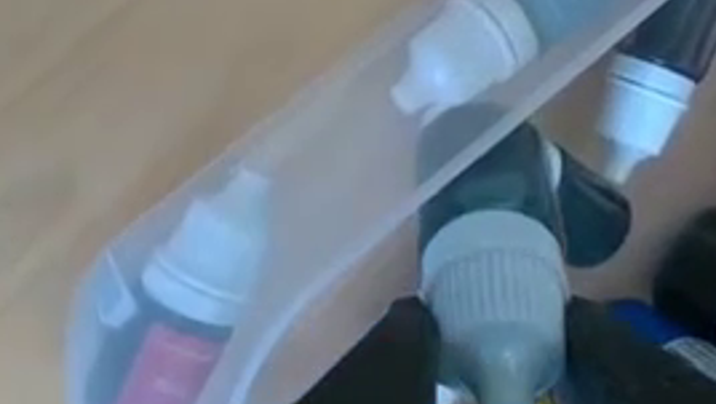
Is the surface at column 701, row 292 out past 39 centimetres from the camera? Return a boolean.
false
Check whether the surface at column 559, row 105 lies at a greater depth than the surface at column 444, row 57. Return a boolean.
true
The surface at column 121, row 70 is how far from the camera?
14.3 centimetres.
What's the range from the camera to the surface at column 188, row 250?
14.1 centimetres or so.
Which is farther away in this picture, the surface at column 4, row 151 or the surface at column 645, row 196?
The surface at column 645, row 196 is the more distant one.
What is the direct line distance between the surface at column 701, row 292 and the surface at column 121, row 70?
Around 13.5 centimetres.
